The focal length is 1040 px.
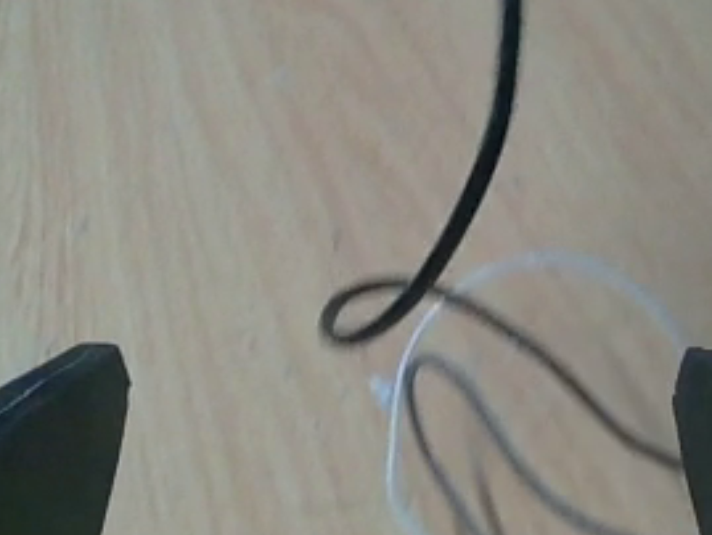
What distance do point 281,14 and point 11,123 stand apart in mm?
117

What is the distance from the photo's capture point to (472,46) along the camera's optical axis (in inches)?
15.08

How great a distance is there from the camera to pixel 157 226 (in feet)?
1.236

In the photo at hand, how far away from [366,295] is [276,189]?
0.059m

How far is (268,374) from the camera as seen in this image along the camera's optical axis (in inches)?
13.06

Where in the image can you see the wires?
(541, 491)

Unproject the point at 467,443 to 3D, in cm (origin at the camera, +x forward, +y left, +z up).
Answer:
(30.2, -3.3, -5.1)

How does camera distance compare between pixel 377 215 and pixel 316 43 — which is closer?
pixel 377 215

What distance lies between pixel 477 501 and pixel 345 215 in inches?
4.43

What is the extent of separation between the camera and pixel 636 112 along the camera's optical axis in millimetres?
347

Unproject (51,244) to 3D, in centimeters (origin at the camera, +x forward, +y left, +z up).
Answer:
(38.5, 11.0, 0.8)

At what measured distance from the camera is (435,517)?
11.52 inches

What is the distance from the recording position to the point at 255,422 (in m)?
0.324

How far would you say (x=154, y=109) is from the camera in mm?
409

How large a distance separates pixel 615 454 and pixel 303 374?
100 mm

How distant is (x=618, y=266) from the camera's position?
31.8 centimetres

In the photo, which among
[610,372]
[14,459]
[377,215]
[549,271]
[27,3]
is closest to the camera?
[14,459]

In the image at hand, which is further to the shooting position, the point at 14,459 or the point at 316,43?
the point at 316,43
